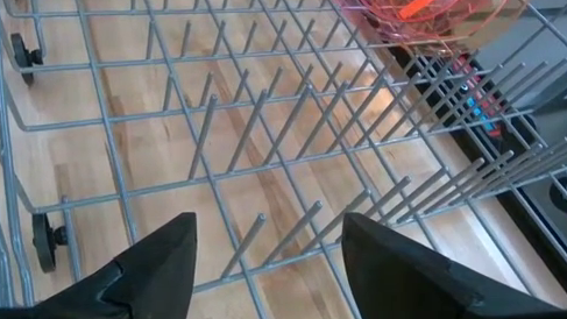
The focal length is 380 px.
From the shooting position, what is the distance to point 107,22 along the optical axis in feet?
1.295

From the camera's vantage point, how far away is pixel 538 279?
365mm

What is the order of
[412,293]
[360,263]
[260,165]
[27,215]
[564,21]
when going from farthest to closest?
[564,21]
[260,165]
[27,215]
[360,263]
[412,293]

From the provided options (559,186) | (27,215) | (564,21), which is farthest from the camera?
(564,21)

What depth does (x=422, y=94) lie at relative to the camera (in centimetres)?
46.3

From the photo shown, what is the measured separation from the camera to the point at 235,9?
0.446m

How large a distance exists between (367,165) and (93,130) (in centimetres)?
25.8

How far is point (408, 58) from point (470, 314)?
18.26 inches

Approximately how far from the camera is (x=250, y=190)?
0.332 m

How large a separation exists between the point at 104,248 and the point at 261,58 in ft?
0.851

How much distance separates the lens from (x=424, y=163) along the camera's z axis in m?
0.405

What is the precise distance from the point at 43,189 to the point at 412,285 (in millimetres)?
299

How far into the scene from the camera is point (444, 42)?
1.466 feet

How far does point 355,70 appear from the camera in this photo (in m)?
0.451

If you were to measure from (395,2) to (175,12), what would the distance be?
0.836 ft

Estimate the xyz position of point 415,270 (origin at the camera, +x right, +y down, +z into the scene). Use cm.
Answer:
(2.4, 2.1, 7.3)

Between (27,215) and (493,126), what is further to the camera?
(493,126)

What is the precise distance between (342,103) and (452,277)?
35.7 centimetres

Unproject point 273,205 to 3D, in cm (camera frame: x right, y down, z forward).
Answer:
(-1.0, 4.0, 33.0)

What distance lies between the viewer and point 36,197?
0.908ft

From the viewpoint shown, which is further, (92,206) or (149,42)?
(149,42)

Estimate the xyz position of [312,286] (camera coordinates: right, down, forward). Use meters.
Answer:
(0.022, 0.100, 0.299)

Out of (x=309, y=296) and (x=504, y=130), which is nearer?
(x=309, y=296)
